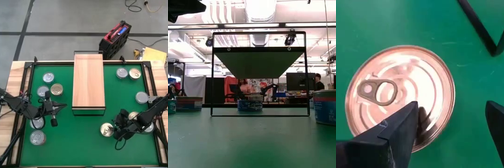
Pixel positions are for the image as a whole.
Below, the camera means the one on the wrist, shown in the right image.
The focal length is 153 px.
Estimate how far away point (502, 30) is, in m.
0.180
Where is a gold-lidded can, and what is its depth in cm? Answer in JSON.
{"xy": [400, 95], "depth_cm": 12.4}
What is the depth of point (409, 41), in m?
0.190
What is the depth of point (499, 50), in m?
0.160
